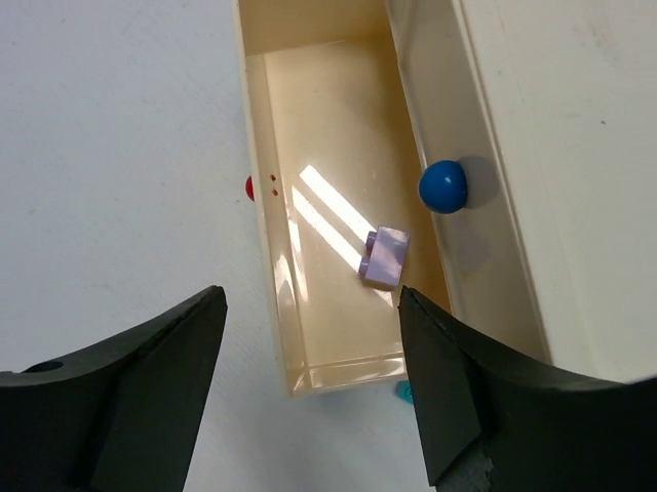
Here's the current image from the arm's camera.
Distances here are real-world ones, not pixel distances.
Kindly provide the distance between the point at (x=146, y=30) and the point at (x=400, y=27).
12.3 inches
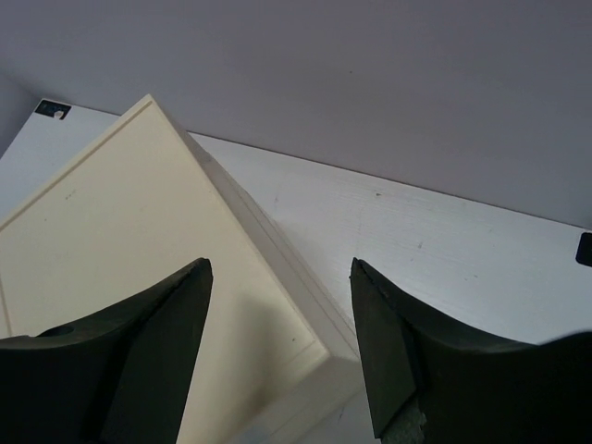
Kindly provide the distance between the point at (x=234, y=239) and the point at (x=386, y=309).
4.6 inches
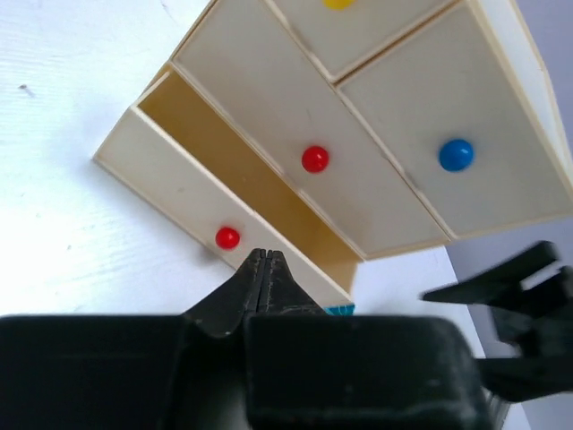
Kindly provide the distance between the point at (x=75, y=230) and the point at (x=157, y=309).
3.2 inches
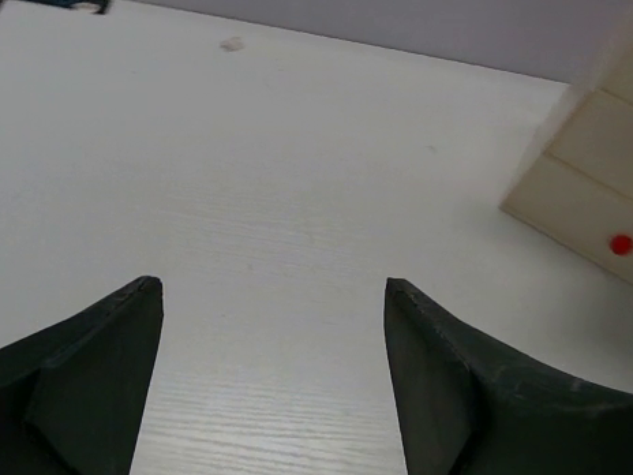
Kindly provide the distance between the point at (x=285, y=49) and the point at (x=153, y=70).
6.4 inches
